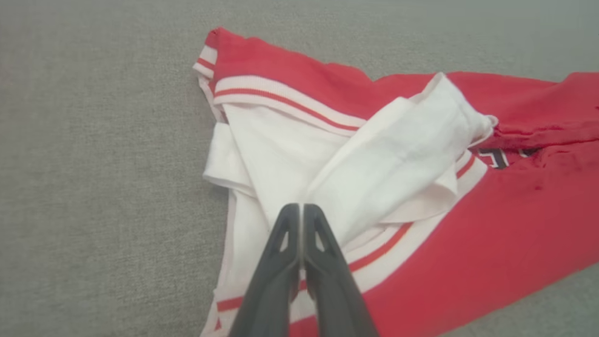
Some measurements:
(1) how far away is the white sleeve fabric at (344,190) from the camera in this shot
Roughly is fine.
Solution: 11 centimeters
(2) how far away is pixel (432,179) from the camera in this shot
Roughly is fine.
Solution: 13 centimeters
(3) how far away is pixel (282,132) from the camera in this shot
Roughly is fine.
Solution: 15 centimeters
(4) how far away is pixel (596,152) from the camera in this shot
Roughly is fine.
Solution: 21 centimeters
(5) how far away is pixel (206,193) from the camera in this shot
Roughly is fine.
Solution: 15 centimeters
(6) how far away is pixel (392,57) from the camera in this shot
Roughly is fine.
Solution: 26 centimeters
(7) In this picture, how far from the camera is pixel (501,309)? Roughly is fine.
Solution: 14 centimeters
(8) the camera and pixel (530,232) more than 11 centimeters apart?
Solution: yes
